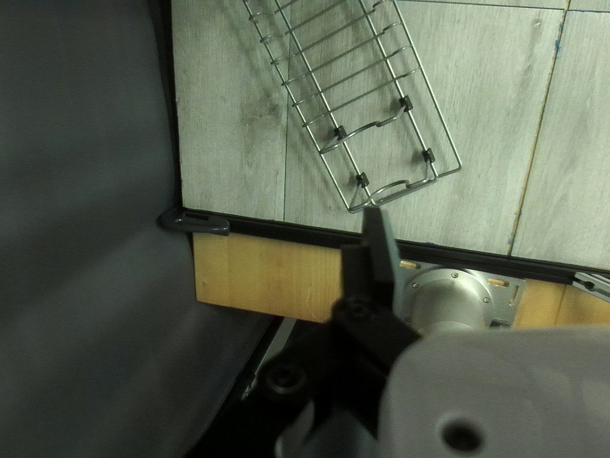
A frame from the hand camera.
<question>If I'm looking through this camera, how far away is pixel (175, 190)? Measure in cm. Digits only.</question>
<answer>68.7</answer>
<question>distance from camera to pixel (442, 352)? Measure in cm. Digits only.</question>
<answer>7.7</answer>
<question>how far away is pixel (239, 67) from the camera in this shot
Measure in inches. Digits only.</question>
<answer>23.4</answer>
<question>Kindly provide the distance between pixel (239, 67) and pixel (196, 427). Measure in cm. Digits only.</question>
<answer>53.9</answer>
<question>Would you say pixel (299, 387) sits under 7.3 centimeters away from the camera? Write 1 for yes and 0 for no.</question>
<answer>0</answer>
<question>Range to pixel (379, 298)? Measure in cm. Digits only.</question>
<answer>11.0</answer>
